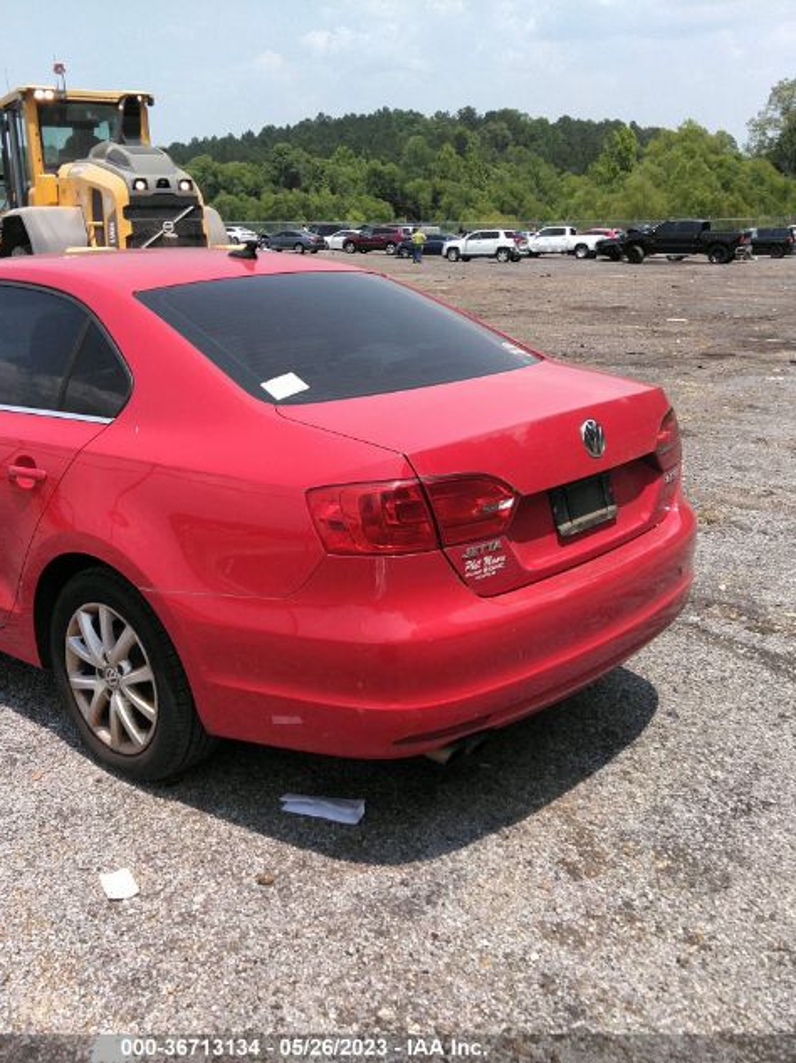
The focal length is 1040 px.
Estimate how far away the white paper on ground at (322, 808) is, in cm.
328.9
